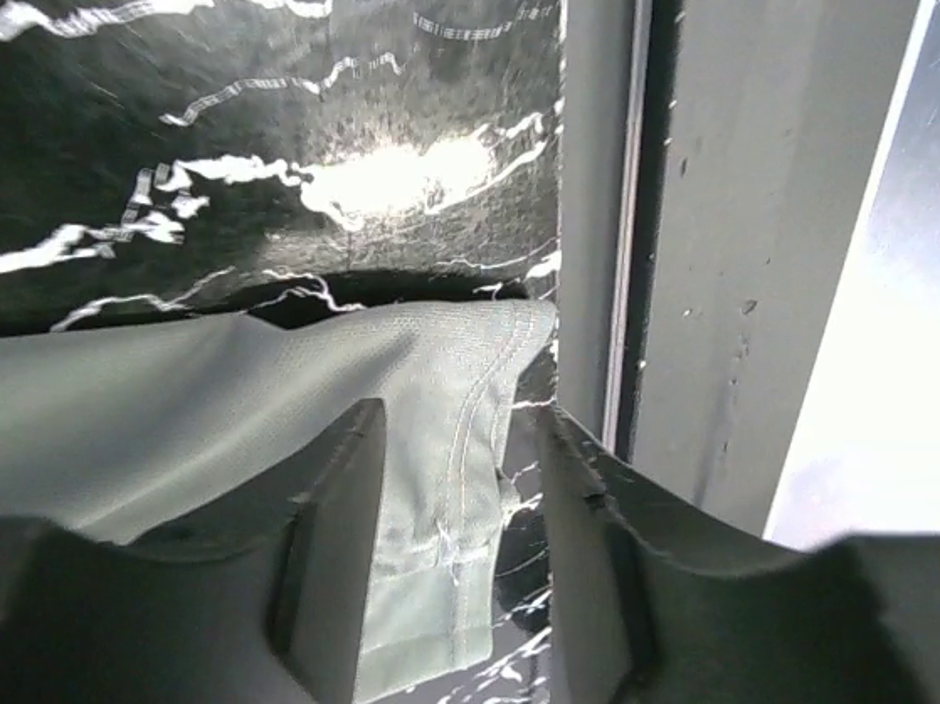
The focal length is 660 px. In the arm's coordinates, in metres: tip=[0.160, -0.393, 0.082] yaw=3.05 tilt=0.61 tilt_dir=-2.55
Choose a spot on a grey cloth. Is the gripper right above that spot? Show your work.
Grey cloth: pixel (103, 432)
Going straight down, the gripper lands at: (371, 321)
Gap right in the picture ≈ -0.075 m
Gap up in the picture ≈ -0.018 m
Picture right, in the arm's axes = (cos(yaw), sin(yaw)) = (cos(3.05), sin(3.05)) = (-0.996, 0.091)
Picture up, in the arm's axes = (-sin(yaw), cos(yaw)) = (-0.091, -0.996)
Move = gap right * picture right + gap up * picture up = -0.075 * (-0.996, 0.091) + (-0.018) * (-0.091, -0.996) = (0.076, 0.011) m
New position = tip + move = (0.160, -0.393) + (0.076, 0.011) = (0.236, -0.382) m
Distance to move = sqrt(0.076^2 + 0.011^2) = 0.077 m
Lined up (within 0.02 m)? 0.077 >= 0.02, so no
